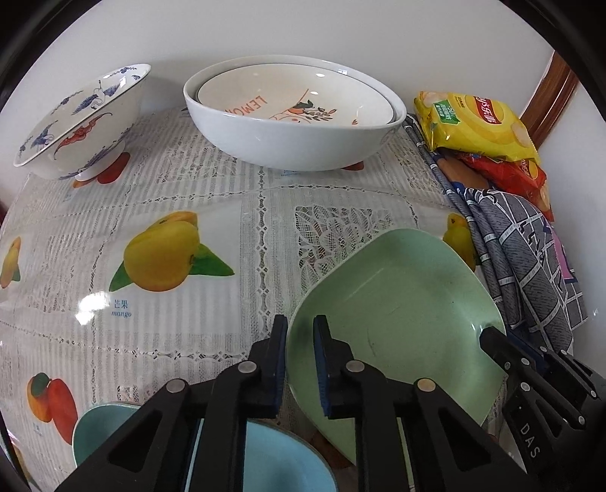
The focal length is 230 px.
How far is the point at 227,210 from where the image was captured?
0.157 meters

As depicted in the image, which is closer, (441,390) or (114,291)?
(441,390)

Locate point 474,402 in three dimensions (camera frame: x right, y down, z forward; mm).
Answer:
(123, 97, 105)

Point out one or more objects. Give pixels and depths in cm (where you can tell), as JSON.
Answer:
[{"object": "footed bowl", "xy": [79, 121]}, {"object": "pale mint-green plate", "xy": [401, 302], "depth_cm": 13.6}, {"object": "tablecloth", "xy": [170, 197], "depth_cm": 16.1}, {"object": "light-blue bowl", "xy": [273, 461], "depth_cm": 8.4}]

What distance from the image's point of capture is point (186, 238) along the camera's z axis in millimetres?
140

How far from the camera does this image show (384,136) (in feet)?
0.447

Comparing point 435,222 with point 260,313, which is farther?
point 435,222

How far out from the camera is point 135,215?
0.149m

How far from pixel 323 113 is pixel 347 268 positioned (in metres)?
0.193

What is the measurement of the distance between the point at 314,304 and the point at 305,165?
3.97 inches

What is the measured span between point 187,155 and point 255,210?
0.333 feet

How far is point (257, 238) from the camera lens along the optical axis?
15.2 cm

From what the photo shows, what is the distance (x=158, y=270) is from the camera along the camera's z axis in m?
0.130

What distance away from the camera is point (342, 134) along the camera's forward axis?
0.123 meters

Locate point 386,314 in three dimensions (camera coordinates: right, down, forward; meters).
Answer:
(0.053, 0.031, 0.133)

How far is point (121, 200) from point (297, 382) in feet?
0.650

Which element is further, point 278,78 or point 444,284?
point 278,78

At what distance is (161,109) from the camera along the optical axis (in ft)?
0.737
